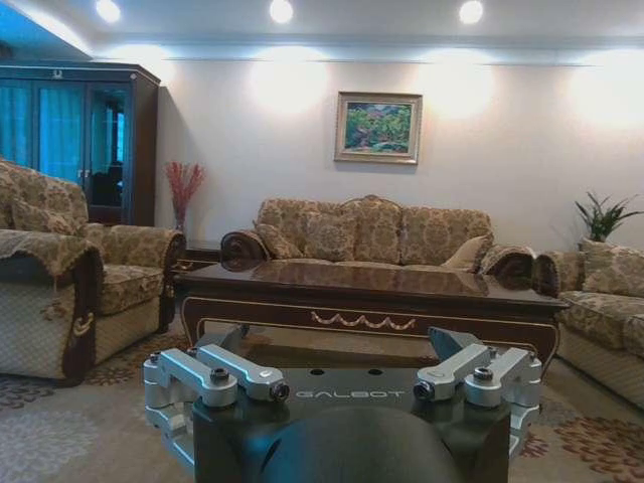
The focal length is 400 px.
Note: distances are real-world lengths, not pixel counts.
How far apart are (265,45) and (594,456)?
3.908 meters

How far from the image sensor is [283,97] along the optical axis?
383.0 centimetres

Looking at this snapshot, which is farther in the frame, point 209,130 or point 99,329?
point 209,130

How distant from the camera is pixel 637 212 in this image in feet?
10.797

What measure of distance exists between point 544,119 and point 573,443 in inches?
119.57

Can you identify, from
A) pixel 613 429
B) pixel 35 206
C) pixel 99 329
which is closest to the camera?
pixel 613 429

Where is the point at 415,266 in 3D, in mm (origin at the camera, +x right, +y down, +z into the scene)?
(839, 188, 3373)

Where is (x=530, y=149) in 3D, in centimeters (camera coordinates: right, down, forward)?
(197.5, -87.6, 361.6)

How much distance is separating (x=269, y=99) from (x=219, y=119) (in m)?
0.530

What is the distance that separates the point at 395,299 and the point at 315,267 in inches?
30.46

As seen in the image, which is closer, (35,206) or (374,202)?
(35,206)

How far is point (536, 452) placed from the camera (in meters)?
1.430

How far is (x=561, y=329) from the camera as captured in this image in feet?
7.804

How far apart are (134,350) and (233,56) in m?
2.946

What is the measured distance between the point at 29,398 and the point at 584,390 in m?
2.592

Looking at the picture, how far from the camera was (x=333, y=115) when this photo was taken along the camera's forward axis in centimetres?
379.0

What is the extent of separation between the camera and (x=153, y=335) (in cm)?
250.8

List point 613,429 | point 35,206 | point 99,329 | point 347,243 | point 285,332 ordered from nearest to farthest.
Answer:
point 613,429 < point 99,329 < point 35,206 < point 285,332 < point 347,243

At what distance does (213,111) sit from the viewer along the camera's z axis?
3905 mm

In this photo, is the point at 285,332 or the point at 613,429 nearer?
the point at 613,429

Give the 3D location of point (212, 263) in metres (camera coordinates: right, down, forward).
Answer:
(-0.817, 0.149, 3.099)

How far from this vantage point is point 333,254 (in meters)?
3.354

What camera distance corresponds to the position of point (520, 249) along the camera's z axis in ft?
9.074
